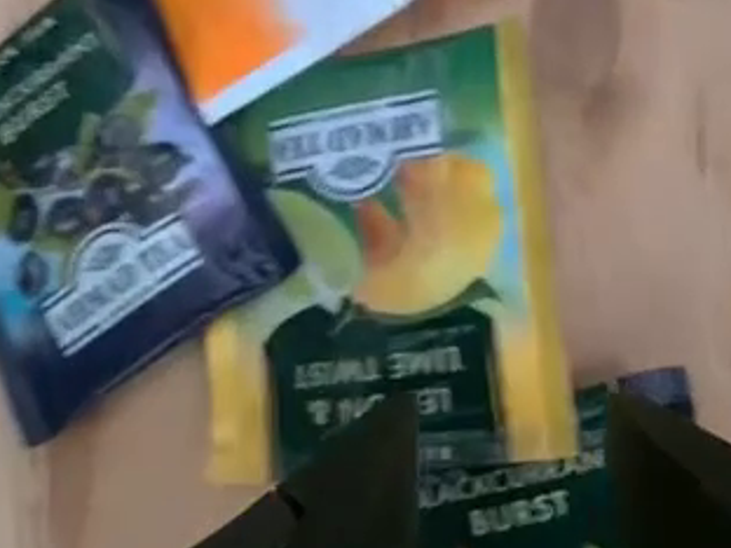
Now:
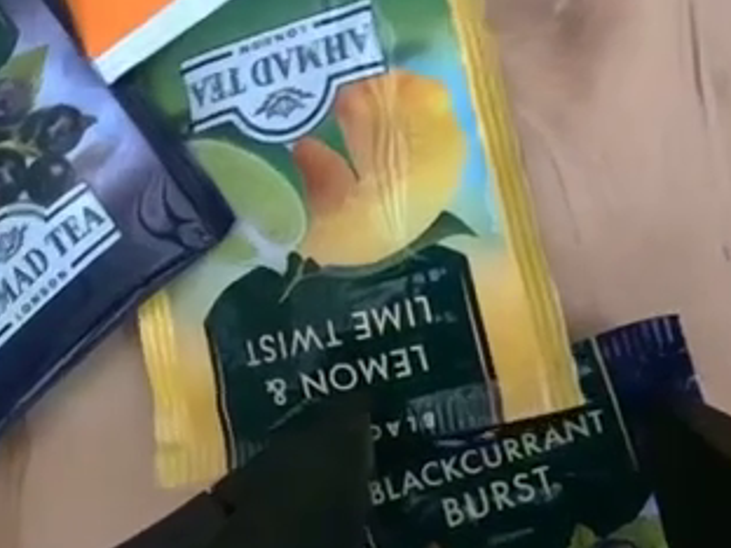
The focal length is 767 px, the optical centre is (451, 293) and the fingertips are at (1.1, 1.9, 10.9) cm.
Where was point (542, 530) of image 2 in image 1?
[555, 546]
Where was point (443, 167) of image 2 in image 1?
[482, 240]
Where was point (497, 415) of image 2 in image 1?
[503, 456]
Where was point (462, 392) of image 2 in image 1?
[476, 433]
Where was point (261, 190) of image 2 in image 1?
[325, 240]
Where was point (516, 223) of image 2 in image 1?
[538, 294]
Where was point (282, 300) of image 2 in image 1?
[332, 335]
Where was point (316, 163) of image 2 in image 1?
[374, 223]
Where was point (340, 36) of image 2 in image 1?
[407, 117]
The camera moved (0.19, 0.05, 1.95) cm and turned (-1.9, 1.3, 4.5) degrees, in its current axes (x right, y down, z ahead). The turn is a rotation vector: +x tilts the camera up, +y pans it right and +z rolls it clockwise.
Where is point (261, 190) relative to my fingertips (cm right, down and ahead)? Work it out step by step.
Same point in image 1: (325, 240)
Lens distortion: small
Corrected for the turn = (325, 240) rotated by (1.9, -1.3, -4.5) degrees = (302, 225)
Disparity in x = 302 - 261 = 41 px
Pixels from centre = 302 - 451 = -149 px
Depth = (focal length * move right - pixels from centre * move ahead) / disparity = (767 * 0.19 - (-149) * 1.95) / 41 = (145.73 - (-290.55)) / 41 = 436.28 / 41 = 10.6 cm
Right of the camera = (x - centre x) * depth / focal length = (261 - 451) * 10.6 / 767 = -2.6 cm
Down from the camera = (y - centre y) * depth / focal length = (190 - 293) * 10.6 / 767 = -1.4 cm
From the fingertips = (right, down, depth) - fingertips = (-2.6, -1.4, 10.6) - (1.1, 1.9, 10.9) = (-3.7, -3.3, -0.3) cm
Between the fingers? no
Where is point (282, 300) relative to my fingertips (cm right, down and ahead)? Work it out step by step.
Same point in image 1: (332, 335)
Lens distortion: small
Corrected for the turn = (332, 335) rotated by (1.9, -1.3, -4.5) degrees = (317, 320)
Disparity in x = 317 - 282 = 35 px
Pixels from centre = 317 - 451 = -134 px
Depth = (focal length * move right - pixels from centre * move ahead) / disparity = (767 * 0.19 - (-134) * 1.95) / 35 = (145.73 - (-261.3)) / 35 = 407.03 / 35 = 11.6 cm
Right of the camera = (x - centre x) * depth / focal length = (282 - 451) * 11.6 / 767 = -2.6 cm
Down from the camera = (y - centre y) * depth / focal length = (300 - 293) * 11.6 / 767 = 0.1 cm
From the fingertips = (right, down, depth) - fingertips = (-2.6, 0.1, 11.6) - (1.1, 1.9, 10.9) = (-3.7, -1.8, 0.7) cm
Between the fingers? maybe
